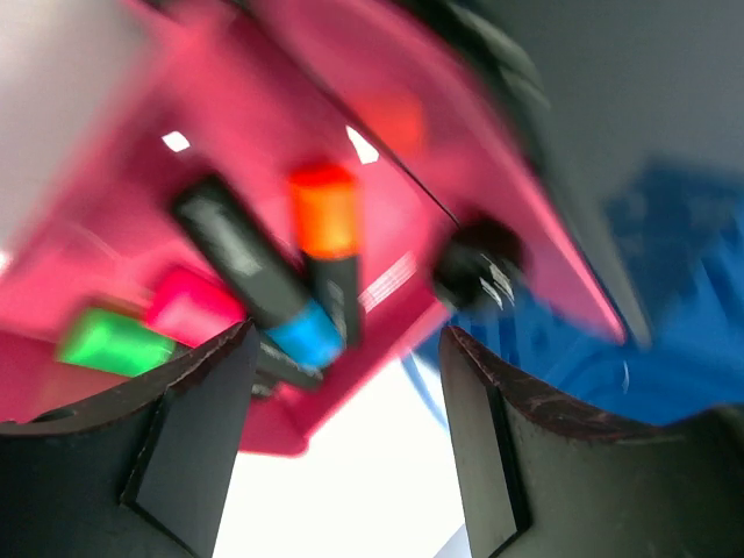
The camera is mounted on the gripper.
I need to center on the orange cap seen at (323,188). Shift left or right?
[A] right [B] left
B
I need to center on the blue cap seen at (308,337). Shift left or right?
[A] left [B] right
A
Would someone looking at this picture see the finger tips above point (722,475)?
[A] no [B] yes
B
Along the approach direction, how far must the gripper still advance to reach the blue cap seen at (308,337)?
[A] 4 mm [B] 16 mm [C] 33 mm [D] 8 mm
C
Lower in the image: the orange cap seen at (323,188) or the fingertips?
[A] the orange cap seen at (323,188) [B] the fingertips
B
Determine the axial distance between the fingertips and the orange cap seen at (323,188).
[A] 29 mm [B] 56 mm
B
